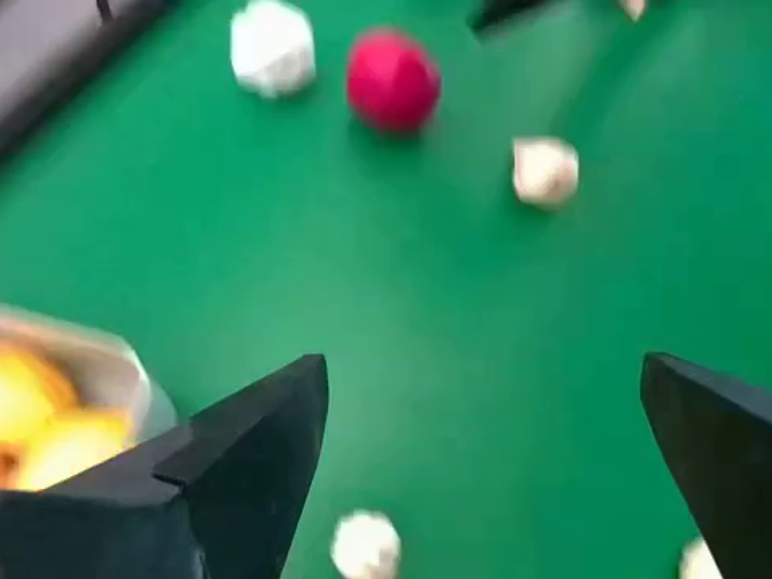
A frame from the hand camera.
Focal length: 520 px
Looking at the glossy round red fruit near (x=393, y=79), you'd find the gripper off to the right in this shot.
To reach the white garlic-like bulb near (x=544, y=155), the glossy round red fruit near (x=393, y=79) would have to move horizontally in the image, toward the right.
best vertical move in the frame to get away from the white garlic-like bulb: down
